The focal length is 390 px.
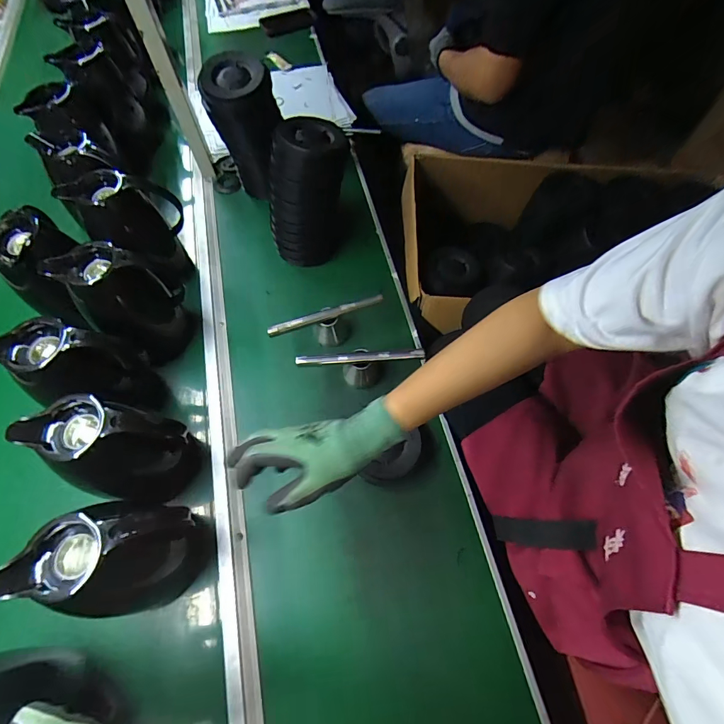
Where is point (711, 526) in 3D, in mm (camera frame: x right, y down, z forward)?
(204, 96, 229)

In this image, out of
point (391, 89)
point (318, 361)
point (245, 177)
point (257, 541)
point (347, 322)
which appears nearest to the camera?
point (257, 541)

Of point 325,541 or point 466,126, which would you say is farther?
point 466,126

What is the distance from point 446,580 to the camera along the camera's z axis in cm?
53.1

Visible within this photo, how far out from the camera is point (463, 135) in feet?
3.479

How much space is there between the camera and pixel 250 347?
0.677 m

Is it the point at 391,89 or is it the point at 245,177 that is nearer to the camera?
the point at 245,177

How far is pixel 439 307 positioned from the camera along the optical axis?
75.6 centimetres

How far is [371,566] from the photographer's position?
0.542 metres

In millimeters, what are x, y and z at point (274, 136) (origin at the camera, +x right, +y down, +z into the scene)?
(-132, -339, 590)

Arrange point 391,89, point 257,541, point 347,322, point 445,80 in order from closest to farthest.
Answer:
point 257,541, point 347,322, point 445,80, point 391,89

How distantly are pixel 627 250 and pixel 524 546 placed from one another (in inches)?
15.38

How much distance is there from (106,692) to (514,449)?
600 mm

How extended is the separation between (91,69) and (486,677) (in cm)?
121.1

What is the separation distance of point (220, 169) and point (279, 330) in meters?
0.481

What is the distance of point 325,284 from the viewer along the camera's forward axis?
0.761m

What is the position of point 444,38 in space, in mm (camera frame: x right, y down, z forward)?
(193, -763, 924)

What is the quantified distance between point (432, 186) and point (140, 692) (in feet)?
3.441

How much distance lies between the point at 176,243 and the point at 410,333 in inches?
18.32

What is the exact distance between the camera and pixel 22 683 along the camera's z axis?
39.8cm

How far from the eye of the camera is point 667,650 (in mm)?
222

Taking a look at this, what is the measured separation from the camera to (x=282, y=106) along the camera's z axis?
3.379ft

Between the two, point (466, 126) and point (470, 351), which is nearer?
point (470, 351)
